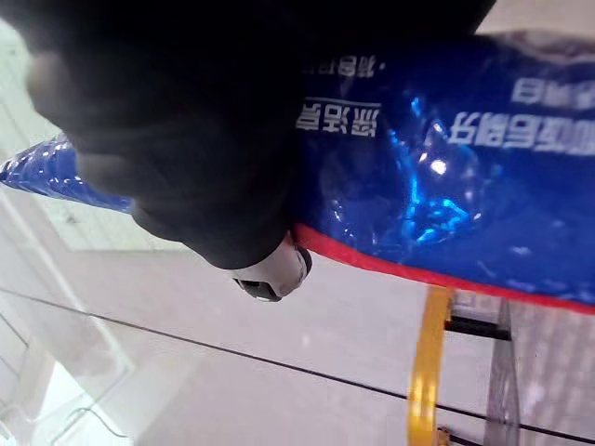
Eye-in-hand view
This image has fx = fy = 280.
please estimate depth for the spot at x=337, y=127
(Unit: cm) 7.0 centimetres
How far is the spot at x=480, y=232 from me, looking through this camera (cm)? 6.2 centimetres
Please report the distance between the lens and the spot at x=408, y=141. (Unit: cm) 6.4 centimetres
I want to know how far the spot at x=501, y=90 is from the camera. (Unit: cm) 5.6 centimetres
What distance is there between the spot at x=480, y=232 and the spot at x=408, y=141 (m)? 0.026 metres
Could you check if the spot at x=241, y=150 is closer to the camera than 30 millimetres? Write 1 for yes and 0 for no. 0
